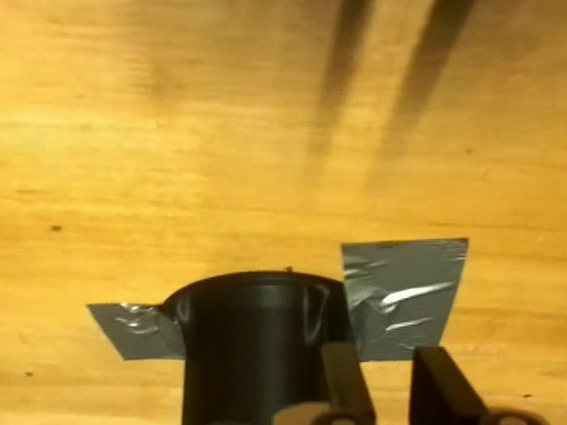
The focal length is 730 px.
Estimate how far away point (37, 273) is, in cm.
30.9
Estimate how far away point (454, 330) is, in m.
0.353
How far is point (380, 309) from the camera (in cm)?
33.3
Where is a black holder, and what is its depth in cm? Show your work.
Location: (251, 350)
Edges: (185, 365), (352, 333)
Size in the image = √((352 - 185)² + (365 - 333)²) = 170 px
Actual size ≈ 7.6 cm
Distance = focal length × actual size / size in the image = 730 × 7.6 / 170 = 32.6 cm
